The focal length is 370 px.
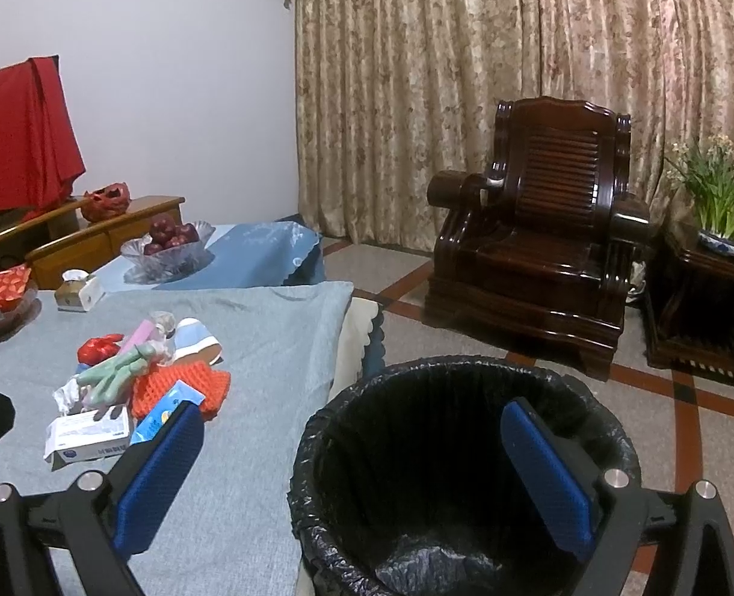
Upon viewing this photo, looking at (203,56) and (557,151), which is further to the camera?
(203,56)

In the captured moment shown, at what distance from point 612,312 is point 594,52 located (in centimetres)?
136.8

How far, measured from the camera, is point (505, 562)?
0.387 m

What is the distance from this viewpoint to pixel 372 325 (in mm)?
688

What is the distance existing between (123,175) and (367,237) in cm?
168.4

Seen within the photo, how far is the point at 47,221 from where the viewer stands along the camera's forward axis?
1.071 m

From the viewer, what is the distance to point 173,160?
1.874 metres

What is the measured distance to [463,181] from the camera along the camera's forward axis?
1306mm

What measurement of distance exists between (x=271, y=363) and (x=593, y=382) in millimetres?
1172

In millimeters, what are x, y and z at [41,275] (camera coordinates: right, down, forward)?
(-1312, -92, 1058)

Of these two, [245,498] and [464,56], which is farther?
[464,56]

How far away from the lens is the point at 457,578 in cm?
38.4

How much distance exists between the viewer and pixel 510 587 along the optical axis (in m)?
0.348

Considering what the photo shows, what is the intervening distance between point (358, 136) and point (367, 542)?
2413 mm

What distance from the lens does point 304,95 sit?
2.482 m

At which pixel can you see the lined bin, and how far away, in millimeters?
(464, 494), 469 millimeters

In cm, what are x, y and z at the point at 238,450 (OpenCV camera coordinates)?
(-13.9, 16.8, 36.4)

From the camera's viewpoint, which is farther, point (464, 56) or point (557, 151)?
point (464, 56)
